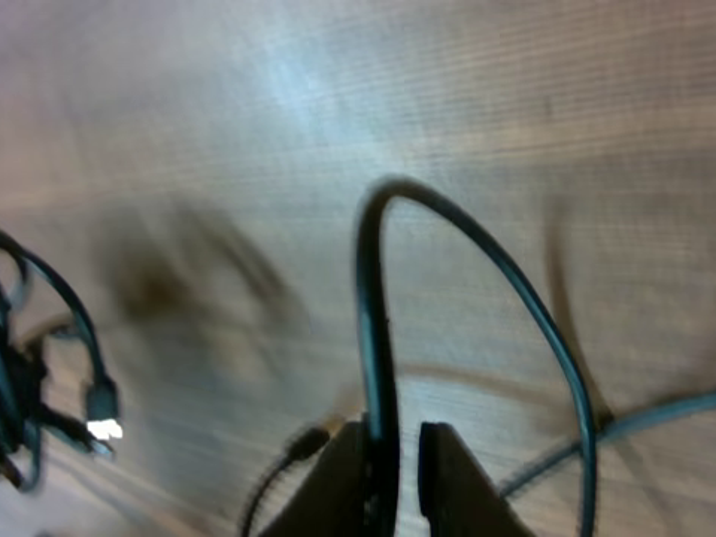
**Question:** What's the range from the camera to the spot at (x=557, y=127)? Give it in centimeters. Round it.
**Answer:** 16 cm

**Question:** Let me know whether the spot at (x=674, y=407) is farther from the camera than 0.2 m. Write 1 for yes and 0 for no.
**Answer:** 0

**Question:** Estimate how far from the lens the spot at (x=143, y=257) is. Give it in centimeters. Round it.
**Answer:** 32 cm

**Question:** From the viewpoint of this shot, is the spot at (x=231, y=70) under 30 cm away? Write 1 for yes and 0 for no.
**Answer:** 1

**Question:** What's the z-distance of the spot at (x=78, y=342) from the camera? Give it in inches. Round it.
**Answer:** 15 in

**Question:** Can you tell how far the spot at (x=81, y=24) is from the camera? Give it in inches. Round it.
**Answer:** 12 in

